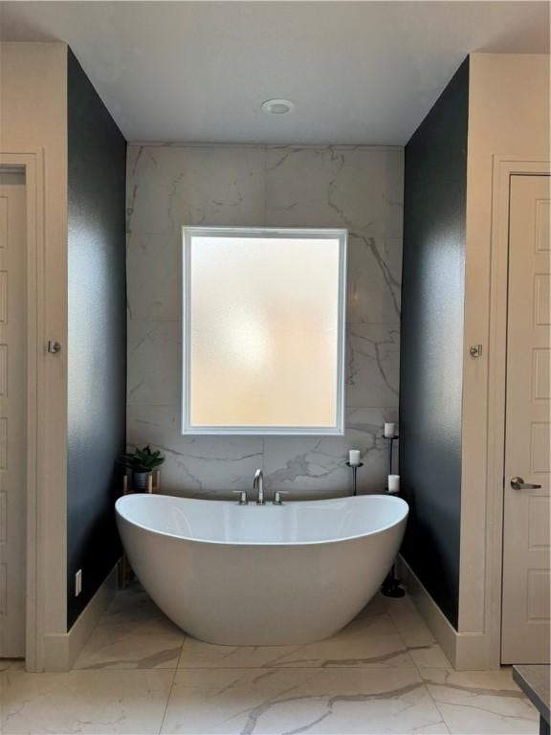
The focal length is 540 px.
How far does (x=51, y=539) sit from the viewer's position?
2.34m

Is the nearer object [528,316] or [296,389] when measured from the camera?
[528,316]

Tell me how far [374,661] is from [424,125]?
108 inches

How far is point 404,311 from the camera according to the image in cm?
337

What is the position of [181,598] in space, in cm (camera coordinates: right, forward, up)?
(-43, 246, -105)

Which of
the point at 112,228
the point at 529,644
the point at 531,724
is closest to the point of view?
the point at 531,724

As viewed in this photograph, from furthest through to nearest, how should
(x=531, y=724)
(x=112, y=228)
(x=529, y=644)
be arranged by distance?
(x=112, y=228), (x=529, y=644), (x=531, y=724)

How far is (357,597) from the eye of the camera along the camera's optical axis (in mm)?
2537

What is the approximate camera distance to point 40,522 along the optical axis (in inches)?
91.7

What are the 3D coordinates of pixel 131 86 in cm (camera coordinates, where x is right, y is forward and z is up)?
(-70, 264, 137)

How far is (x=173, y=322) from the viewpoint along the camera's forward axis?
3.39 meters

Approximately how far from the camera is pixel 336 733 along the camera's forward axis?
1983 mm

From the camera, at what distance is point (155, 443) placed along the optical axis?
339 cm

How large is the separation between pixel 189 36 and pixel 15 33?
0.71 meters

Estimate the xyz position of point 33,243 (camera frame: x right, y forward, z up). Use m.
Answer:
(-1.03, 2.30, 0.53)

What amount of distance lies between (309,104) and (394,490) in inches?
85.6

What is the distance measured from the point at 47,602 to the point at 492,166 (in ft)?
8.90

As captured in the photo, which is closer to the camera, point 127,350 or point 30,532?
point 30,532

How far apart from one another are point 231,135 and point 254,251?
0.69 meters

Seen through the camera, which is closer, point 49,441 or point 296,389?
point 49,441

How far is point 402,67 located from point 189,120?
119cm

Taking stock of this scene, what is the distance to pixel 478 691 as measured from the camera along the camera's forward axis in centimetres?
225

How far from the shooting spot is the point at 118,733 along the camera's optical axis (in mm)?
1972
